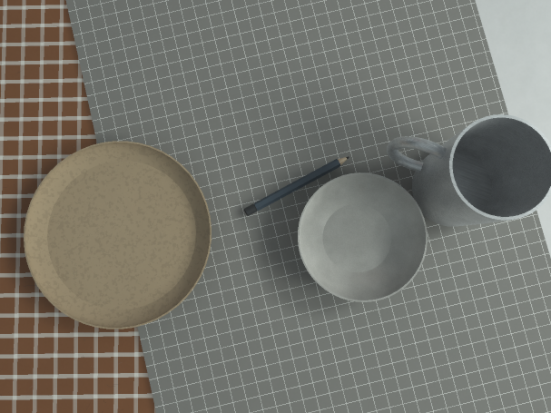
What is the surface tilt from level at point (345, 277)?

Around 34 deg

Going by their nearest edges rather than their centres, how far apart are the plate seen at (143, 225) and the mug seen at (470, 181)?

Around 17.5 centimeters

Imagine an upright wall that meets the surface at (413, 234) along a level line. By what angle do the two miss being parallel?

Around 42 deg

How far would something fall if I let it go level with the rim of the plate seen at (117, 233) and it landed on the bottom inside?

Around 1.4 centimeters

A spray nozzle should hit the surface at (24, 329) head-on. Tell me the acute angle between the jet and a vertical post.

Around 0 deg

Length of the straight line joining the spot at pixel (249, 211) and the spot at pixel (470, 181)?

Around 22.0 centimeters

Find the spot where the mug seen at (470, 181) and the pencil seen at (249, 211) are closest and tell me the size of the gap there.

Around 4.3 centimeters

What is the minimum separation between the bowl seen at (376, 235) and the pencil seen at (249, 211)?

Around 2.2 centimeters

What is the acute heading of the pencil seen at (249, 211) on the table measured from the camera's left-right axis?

Around 29 deg

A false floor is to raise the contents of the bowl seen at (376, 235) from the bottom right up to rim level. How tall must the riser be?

Around 2.8 centimeters

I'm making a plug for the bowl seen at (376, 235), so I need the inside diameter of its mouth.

Around 11.7 centimeters

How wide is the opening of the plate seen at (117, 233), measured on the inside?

Around 17.8 centimeters

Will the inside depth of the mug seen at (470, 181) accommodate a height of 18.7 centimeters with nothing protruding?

No

